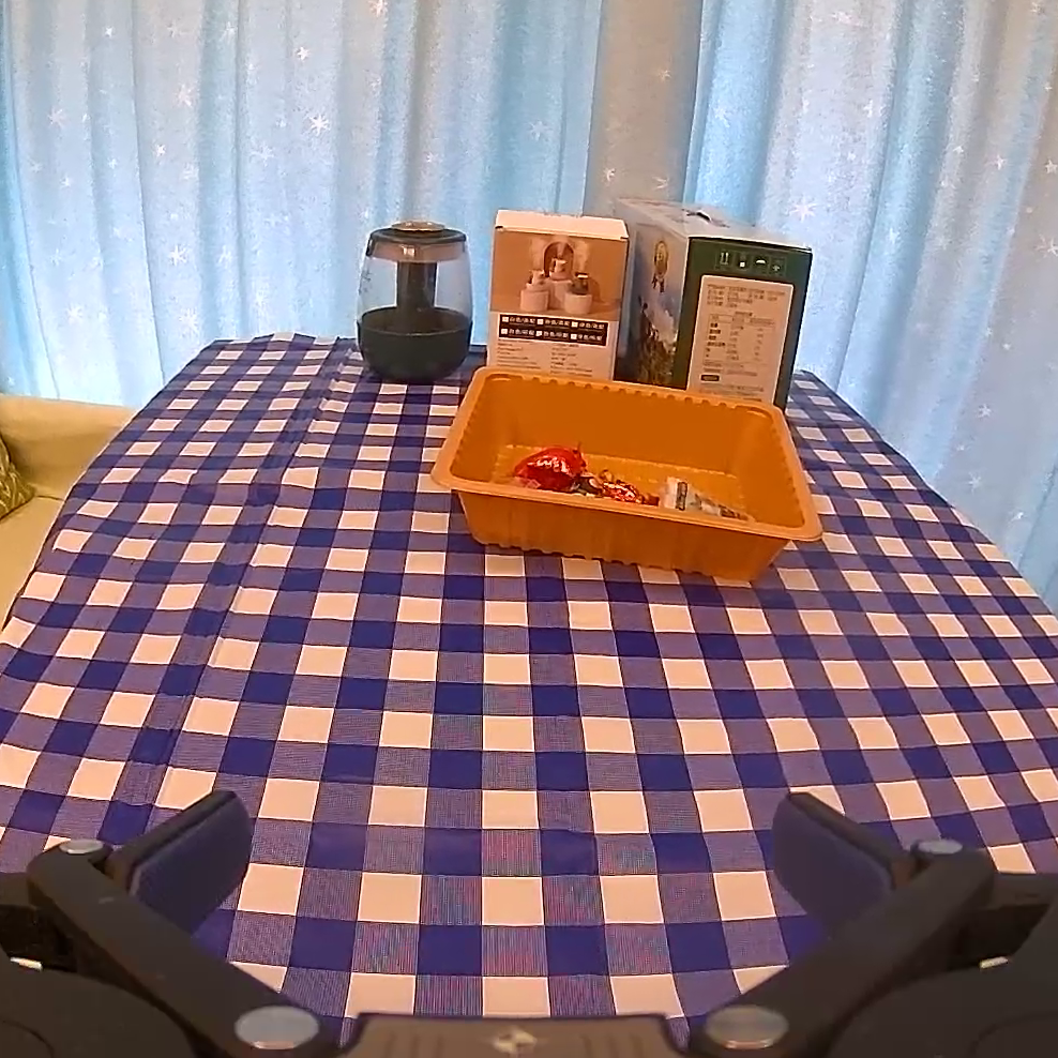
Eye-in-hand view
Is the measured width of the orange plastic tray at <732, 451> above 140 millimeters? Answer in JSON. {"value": true}
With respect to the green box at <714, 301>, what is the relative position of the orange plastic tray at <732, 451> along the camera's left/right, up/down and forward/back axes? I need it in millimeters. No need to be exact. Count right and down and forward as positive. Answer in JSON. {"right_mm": 11, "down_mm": 141, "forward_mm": 6}
